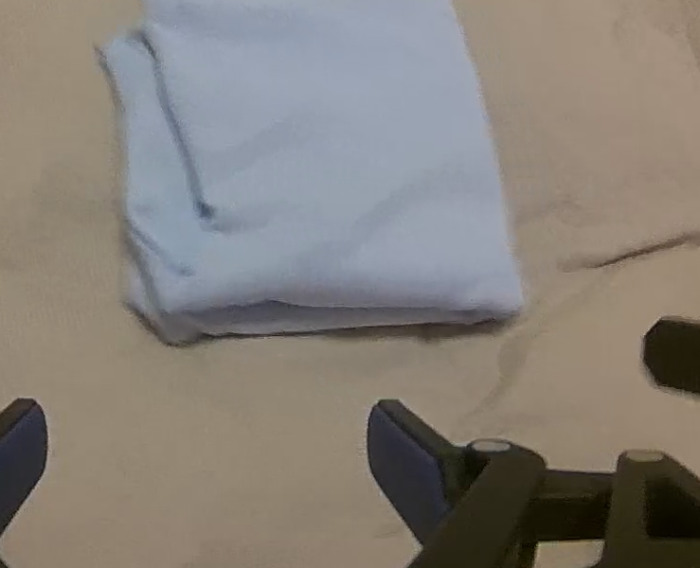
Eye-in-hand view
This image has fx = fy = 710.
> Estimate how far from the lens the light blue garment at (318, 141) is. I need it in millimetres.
400 millimetres
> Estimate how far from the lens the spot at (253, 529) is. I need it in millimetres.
327 millimetres
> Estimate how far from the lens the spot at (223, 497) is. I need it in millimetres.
328 millimetres
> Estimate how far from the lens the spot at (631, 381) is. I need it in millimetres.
409 millimetres
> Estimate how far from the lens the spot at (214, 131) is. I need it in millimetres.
384 millimetres
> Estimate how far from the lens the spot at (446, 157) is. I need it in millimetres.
418 millimetres
